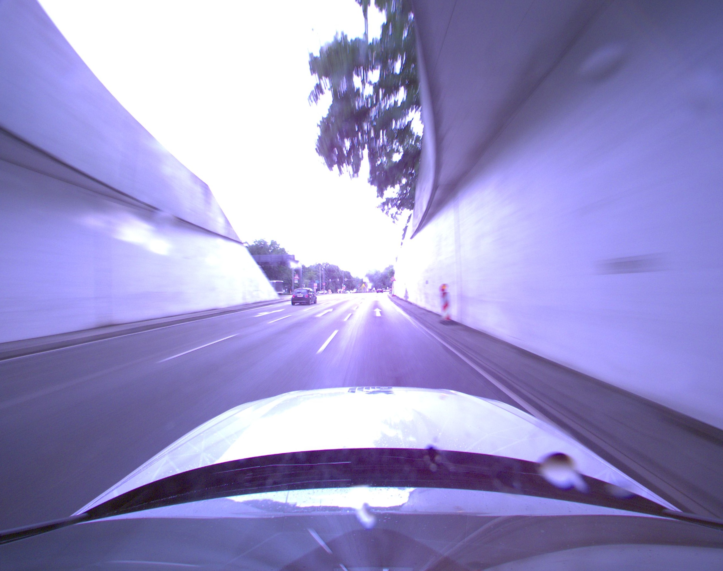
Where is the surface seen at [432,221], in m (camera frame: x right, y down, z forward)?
(3.45, -3.23, 14.18)

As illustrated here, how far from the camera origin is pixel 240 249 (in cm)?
2089

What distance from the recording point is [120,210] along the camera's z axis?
10.7 metres

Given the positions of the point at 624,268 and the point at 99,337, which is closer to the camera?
the point at 624,268

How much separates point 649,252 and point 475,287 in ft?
17.4

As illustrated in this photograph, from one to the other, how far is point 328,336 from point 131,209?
33.5 feet

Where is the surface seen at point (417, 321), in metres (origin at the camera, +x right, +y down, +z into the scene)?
(2.18, 1.58, 11.57)

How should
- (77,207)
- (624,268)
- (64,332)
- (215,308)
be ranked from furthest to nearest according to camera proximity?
1. (215,308)
2. (77,207)
3. (64,332)
4. (624,268)

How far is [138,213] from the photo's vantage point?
1149cm

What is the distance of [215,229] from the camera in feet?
56.2

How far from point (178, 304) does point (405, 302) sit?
15.7 metres

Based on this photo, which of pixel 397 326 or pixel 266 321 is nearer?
pixel 397 326

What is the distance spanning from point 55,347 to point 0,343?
0.98 metres

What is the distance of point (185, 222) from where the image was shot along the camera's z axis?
14553 mm

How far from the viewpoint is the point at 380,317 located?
1300cm

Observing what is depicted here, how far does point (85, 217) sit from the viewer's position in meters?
9.29

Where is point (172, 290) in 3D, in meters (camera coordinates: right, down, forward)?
(-9.63, 0.31, 13.40)

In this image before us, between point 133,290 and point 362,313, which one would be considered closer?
point 133,290

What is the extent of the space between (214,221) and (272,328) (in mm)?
11116

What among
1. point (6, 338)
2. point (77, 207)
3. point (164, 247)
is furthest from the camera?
point (164, 247)

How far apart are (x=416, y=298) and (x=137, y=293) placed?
1535cm

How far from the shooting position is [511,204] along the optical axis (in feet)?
20.3

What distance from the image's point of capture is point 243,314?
1424 centimetres
